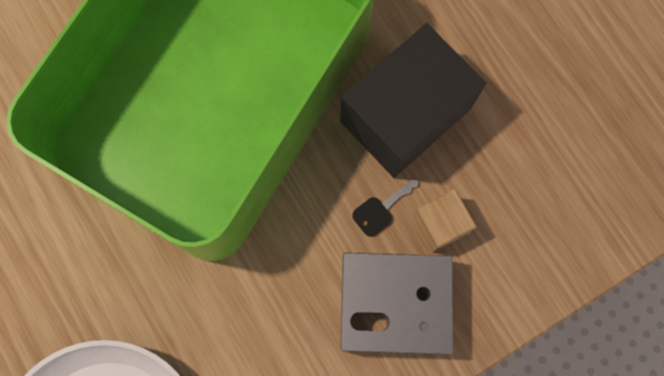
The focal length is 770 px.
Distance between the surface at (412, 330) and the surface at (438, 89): 149mm
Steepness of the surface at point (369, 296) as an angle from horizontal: 0°
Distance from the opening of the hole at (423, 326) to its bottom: 4mm
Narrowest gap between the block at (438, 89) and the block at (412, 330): 54mm
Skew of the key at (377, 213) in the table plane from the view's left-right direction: 38°
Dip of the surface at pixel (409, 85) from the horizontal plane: 0°
